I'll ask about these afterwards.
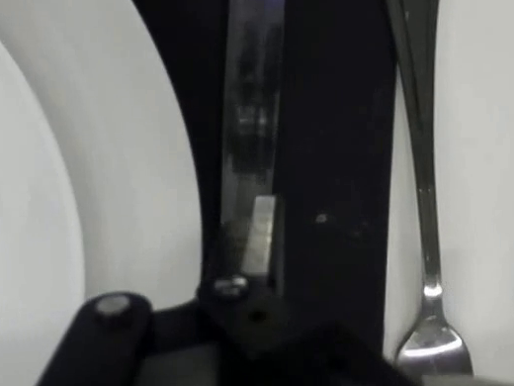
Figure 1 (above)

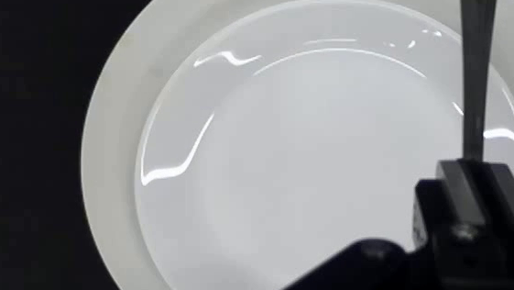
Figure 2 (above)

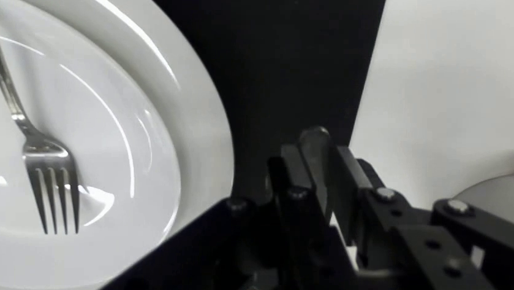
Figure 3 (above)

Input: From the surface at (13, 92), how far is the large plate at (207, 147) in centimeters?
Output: 9.0
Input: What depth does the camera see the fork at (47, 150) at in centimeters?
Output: 22.3
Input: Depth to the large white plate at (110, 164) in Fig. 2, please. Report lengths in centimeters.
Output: 33.1
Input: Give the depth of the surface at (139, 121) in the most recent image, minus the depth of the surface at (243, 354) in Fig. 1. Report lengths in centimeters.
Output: 10.7
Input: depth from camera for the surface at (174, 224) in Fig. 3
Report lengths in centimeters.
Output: 25.0
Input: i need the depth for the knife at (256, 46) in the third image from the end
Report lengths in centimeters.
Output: 19.2
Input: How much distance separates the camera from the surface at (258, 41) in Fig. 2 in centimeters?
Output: 30.6
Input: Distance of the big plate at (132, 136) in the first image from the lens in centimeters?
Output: 17.7
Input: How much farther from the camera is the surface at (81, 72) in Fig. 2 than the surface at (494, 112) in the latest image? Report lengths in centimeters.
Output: 9.5
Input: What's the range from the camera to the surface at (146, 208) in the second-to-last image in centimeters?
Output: 33.6
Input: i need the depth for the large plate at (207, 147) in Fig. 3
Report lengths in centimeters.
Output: 21.8
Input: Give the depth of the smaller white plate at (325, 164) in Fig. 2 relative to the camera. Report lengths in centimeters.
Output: 33.0
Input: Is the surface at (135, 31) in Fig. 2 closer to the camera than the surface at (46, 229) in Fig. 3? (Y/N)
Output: N.
